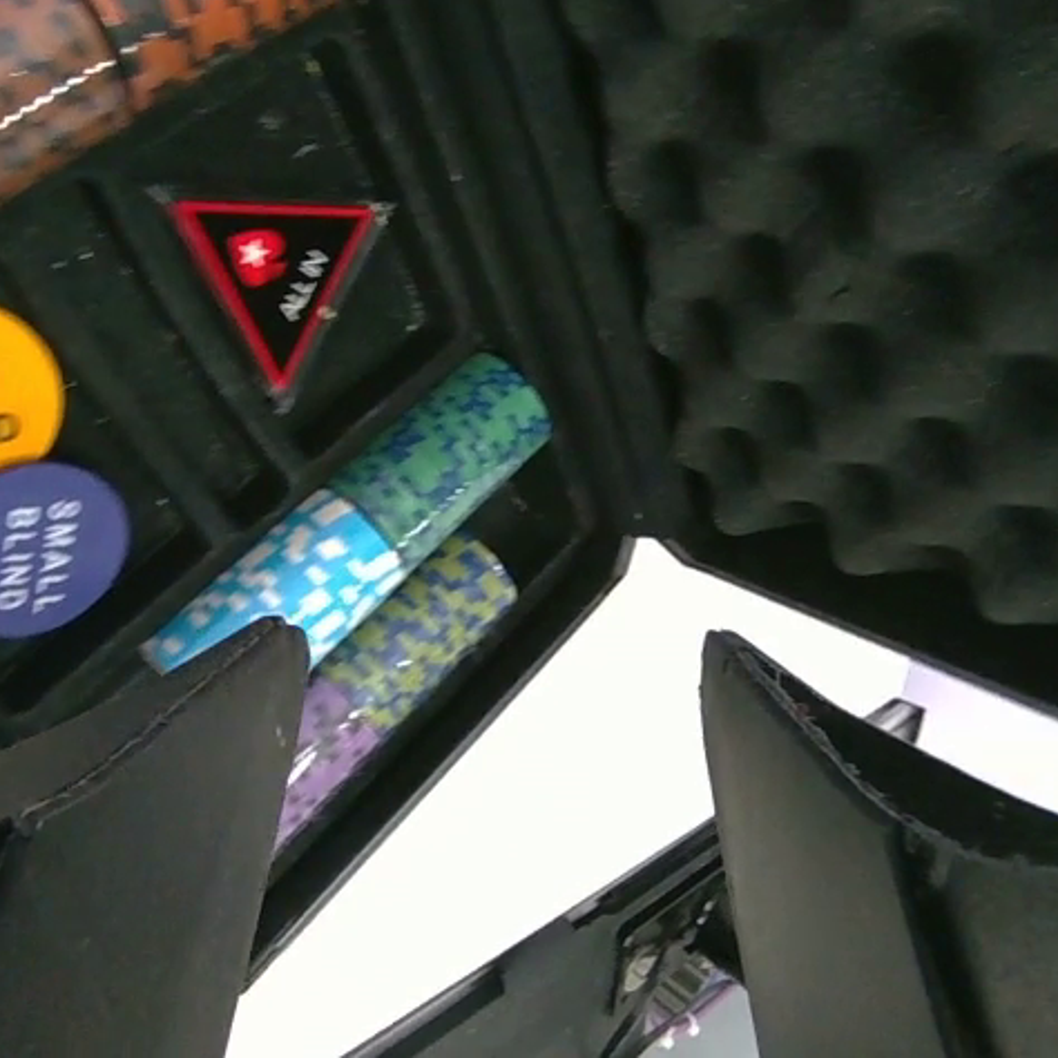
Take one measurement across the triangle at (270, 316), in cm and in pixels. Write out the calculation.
Physical size: about 5.0 cm
Edges: (269, 389), (274, 204)
Size in the image = sqrt((274 - 269)^2 + (389 - 204)^2) = 185 px
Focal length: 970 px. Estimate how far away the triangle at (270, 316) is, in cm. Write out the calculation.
Depth = focal length * physical size / size in the image = 970 * 5.0 / 185 = 26.2 cm
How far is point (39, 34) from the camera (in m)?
0.18
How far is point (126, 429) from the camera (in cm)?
24.7
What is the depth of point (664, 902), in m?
0.60
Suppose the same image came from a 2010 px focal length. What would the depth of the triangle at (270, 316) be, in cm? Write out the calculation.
Depth = focal length * physical size / size in the image = 2010 * 5.0 / 185 = 54.3 cm
